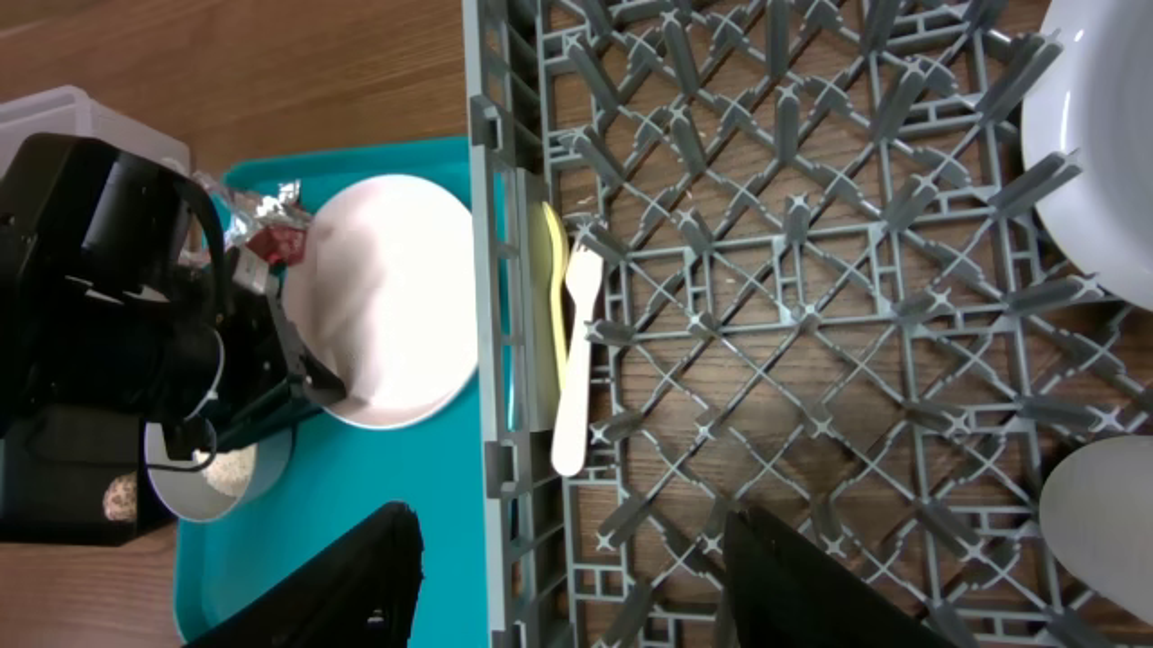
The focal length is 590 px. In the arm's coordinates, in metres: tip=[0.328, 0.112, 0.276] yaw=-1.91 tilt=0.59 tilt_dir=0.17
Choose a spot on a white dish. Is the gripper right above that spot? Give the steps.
White dish: at (1099, 126)
Where the gripper would land: (713, 414)
Error right in the picture ≈ 0.183 m
Error up in the picture ≈ 0.142 m
Picture right, in the arm's axes = (cos(yaw), sin(yaw)) = (cos(-1.91), sin(-1.91)) = (-0.333, -0.943)
Picture up, in the arm's axes = (-sin(yaw), cos(yaw)) = (0.943, -0.333)
Move = error right × picture right + error up × picture up = 0.183 × (-0.333, -0.943) + 0.142 × (0.943, -0.333) = (0.073, -0.220) m
Target = tip + move = (0.328, 0.112) + (0.073, -0.220) = (0.401, -0.108) m
Distance to move = √(0.073² + (-0.220)²) = 0.232 m
Lined up (within 0.02 m)? 0.232 ≥ 0.02, so no
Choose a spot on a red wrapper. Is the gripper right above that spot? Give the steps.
Red wrapper: at (271, 234)
Where the gripper would land: (713, 414)
Error right in the picture ≈ -0.324 m
Error up in the picture ≈ 0.127 m
Picture right, in the arm's axes = (cos(yaw), sin(yaw)) = (cos(-1.91), sin(-1.91)) = (-0.333, -0.943)
Picture up, in the arm's axes = (-sin(yaw), cos(yaw)) = (0.943, -0.333)
Move = error right × picture right + error up × picture up = -0.324 × (-0.333, -0.943) + 0.127 × (0.943, -0.333) = (0.228, 0.263) m
Target = tip + move = (0.328, 0.112) + (0.228, 0.263) = (0.556, 0.375) m
Distance to move = √(0.228² + 0.263²) = 0.348 m
Lined up (within 0.02 m)? 0.348 ≥ 0.02, so no
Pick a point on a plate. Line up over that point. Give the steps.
Plate: at (388, 297)
Where the gripper would land: (713, 414)
Error right in the picture ≈ -0.242 m
Error up in the picture ≈ 0.080 m
Picture right, in the arm's axes = (cos(yaw), sin(yaw)) = (cos(-1.91), sin(-1.91)) = (-0.333, -0.943)
Picture up, in the arm's axes = (-sin(yaw), cos(yaw)) = (0.943, -0.333)
Move = error right × picture right + error up × picture up = -0.242 × (-0.333, -0.943) + 0.080 × (0.943, -0.333) = (0.156, 0.202) m
Target = tip + move = (0.328, 0.112) + (0.156, 0.202) = (0.484, 0.314) m
Distance to move = √(0.156² + 0.202²) = 0.255 m
Lined up before moving (within 0.02 m)? 0.255 ≥ 0.02, so no
